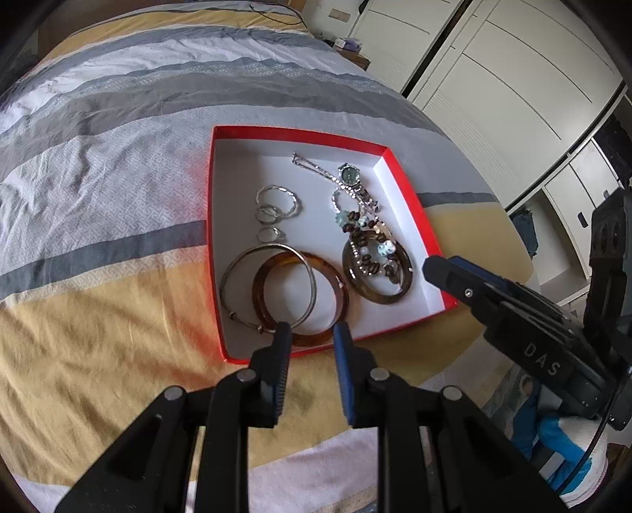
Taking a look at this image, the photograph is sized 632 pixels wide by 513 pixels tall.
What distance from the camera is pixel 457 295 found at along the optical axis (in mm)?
122

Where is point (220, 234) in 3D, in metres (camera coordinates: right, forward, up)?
(-0.073, 0.182, 0.024)

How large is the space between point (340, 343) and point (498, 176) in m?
1.244

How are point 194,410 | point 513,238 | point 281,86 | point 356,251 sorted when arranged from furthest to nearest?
point 513,238, point 281,86, point 356,251, point 194,410

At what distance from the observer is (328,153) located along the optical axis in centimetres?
25.4

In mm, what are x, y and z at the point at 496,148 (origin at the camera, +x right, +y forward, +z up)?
(877, 805, 556)

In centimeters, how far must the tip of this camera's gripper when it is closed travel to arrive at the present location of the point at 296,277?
6.7

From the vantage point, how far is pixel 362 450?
138 mm

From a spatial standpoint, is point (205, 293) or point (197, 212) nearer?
point (205, 293)

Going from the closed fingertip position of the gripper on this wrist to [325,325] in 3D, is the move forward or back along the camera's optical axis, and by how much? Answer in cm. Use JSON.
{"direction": "forward", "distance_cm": 4.9}

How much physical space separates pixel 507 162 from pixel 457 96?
0.436m

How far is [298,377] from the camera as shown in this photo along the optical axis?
0.152m

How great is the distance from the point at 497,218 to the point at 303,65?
566 millimetres

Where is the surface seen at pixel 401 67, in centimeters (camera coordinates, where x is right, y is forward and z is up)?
(55.9, 105.9, 124.2)

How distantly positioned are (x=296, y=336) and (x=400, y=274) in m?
0.124

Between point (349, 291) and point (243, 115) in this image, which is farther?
point (243, 115)

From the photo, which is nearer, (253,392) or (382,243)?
(253,392)

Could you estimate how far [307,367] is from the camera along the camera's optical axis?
0.513ft

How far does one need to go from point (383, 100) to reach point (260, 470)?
0.650m

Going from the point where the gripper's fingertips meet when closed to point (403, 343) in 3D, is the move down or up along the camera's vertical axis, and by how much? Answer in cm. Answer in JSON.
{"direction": "down", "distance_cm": 3.2}

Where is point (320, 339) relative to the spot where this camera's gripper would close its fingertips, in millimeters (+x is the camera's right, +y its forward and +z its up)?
(6, 39, -19)

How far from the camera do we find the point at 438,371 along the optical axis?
18.7 cm

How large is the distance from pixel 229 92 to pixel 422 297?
1.239 ft

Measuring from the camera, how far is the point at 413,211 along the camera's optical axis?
0.792ft

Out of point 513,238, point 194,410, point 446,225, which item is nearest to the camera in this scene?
point 194,410

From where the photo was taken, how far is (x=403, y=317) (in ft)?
0.682

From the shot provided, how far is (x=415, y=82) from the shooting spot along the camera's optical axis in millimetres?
1046
